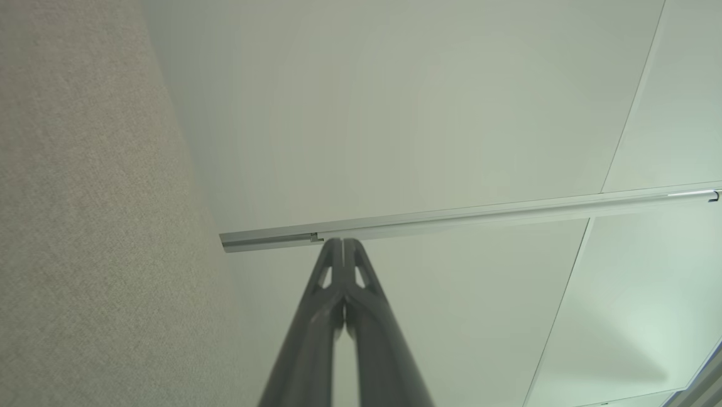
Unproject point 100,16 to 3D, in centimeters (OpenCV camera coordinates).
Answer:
(-21.2, -15.3, 24.3)

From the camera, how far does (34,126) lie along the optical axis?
163 mm

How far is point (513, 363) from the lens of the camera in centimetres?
124.5

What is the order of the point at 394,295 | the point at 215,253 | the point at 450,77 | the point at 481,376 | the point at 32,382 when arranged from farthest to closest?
the point at 481,376 → the point at 394,295 → the point at 450,77 → the point at 215,253 → the point at 32,382

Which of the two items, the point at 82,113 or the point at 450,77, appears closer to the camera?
the point at 82,113

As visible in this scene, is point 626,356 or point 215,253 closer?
point 215,253

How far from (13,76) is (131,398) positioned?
218mm

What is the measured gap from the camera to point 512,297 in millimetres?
1075

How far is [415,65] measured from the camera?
69.8 cm

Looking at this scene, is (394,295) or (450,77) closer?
(450,77)

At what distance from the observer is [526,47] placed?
0.709m

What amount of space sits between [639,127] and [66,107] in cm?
114.0

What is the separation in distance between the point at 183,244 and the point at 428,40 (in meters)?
0.626

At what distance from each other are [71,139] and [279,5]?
54.5cm

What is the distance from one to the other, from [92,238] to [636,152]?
1.171 meters

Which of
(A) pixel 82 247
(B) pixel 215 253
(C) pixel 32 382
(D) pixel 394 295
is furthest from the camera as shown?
(D) pixel 394 295

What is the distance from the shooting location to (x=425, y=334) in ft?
3.540

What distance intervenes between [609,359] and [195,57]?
192.1cm

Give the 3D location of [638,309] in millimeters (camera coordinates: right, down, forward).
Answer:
(1118, 427, 1207)

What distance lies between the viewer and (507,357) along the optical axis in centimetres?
121.8

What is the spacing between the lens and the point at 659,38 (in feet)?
2.393

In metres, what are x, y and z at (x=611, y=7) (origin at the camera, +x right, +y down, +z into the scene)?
(0.549, -0.431, 0.690)

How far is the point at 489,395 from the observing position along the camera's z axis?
4.315 feet
